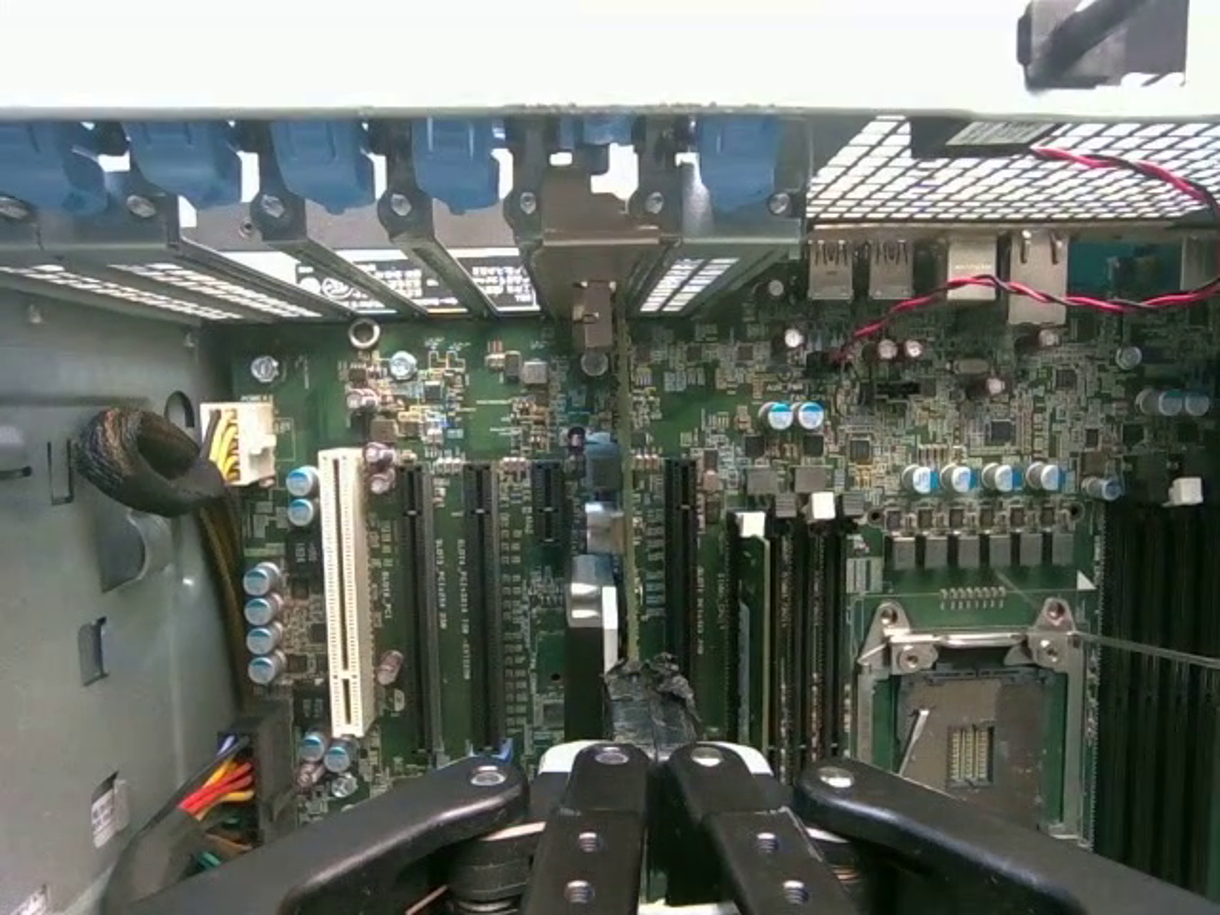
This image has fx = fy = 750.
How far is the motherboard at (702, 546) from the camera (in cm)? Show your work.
Physical size: about 27.8 cm
Opposite edges: (244, 533), (1104, 558)
Apparent size = sqrt((1104 - 244)^2 + (558 - 533)^2) = 860 px
Distance from the camera = focal length * physical size / apparent size = 750 * 27.8 / 860 = 24.2 cm
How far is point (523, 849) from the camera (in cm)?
8.9
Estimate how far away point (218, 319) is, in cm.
21.3
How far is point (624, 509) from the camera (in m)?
0.17
